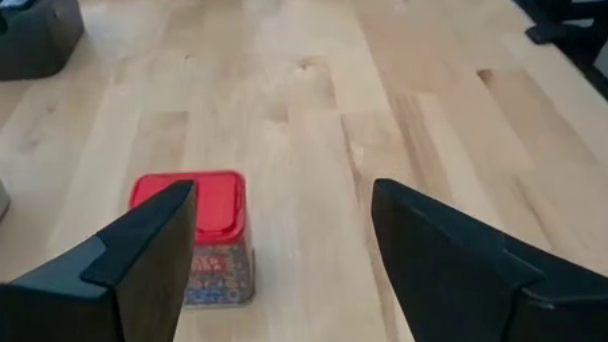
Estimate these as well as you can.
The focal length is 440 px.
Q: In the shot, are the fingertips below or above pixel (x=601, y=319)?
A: above
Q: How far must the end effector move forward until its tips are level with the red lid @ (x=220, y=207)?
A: 0.108 m
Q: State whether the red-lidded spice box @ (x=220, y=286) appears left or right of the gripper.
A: left
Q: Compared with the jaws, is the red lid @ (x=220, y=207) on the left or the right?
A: left
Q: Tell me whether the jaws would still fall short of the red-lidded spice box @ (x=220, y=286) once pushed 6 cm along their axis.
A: yes
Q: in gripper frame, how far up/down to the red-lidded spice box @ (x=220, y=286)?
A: down by 0.122 m
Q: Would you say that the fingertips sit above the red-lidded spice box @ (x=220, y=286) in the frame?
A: yes
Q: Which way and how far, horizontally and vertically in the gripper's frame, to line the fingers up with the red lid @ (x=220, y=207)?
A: left by 0.022 m and down by 0.063 m
